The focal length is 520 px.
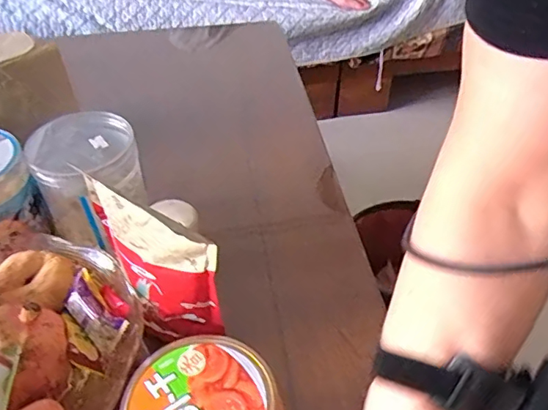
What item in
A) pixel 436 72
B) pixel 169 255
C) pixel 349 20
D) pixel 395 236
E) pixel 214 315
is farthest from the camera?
pixel 436 72

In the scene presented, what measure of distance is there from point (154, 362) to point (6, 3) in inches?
58.80

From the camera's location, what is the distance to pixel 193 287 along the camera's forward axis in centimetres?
39.8

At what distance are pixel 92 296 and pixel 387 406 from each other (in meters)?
0.26

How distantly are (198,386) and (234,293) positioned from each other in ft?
0.55

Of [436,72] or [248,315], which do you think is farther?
[436,72]

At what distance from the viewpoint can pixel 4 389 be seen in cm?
32.5

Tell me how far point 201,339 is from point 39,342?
0.12 metres

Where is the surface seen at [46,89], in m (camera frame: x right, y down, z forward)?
(-0.292, -0.148, 0.666)

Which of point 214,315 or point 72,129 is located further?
point 72,129

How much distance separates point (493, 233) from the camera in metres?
0.28

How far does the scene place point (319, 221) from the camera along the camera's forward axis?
1.987 ft

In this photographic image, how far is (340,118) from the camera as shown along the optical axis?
5.846 feet

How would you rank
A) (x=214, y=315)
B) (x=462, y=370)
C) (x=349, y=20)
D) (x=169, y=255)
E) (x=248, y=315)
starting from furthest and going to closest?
1. (x=349, y=20)
2. (x=248, y=315)
3. (x=214, y=315)
4. (x=169, y=255)
5. (x=462, y=370)

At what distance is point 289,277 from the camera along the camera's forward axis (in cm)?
54.2

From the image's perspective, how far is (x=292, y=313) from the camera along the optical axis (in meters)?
0.50

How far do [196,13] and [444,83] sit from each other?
89.0cm

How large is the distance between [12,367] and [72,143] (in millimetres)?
252

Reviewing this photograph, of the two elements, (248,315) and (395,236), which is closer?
(248,315)

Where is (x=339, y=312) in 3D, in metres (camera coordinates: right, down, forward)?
(0.063, 0.105, 0.504)

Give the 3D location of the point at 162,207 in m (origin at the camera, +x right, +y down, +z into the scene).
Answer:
(-0.107, 0.002, 0.497)

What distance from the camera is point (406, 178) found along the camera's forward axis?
182.9 centimetres

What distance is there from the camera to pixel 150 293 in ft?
1.40
